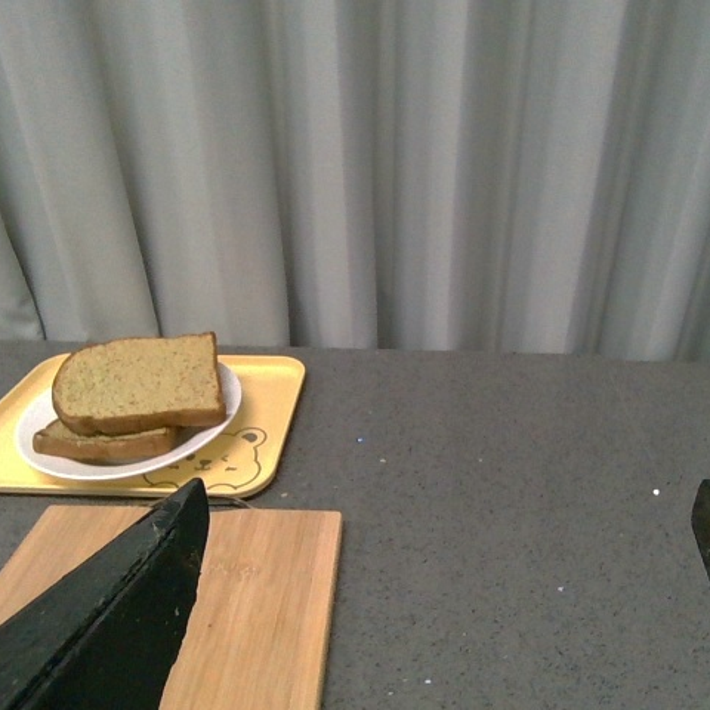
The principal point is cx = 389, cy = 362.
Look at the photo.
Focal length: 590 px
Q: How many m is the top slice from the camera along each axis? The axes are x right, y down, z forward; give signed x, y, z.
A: (-0.232, 0.020, 0.519)
